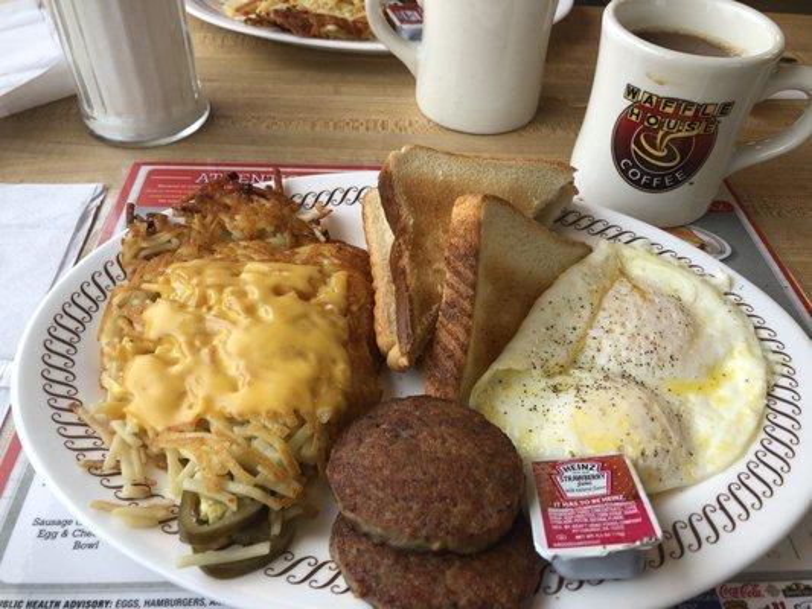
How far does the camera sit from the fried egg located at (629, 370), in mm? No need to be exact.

About 434 millimeters

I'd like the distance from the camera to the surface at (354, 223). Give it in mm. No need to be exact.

About 508 millimeters

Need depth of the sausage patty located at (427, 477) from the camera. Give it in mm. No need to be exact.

About 367 millimeters

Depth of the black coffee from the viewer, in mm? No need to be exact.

About 512 millimeters

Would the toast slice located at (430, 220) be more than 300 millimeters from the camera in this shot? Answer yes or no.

Yes

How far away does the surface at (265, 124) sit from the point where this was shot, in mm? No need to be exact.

About 622 millimeters

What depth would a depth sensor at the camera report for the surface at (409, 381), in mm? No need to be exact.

About 445 millimeters

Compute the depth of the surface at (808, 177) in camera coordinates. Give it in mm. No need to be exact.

About 611 millimeters

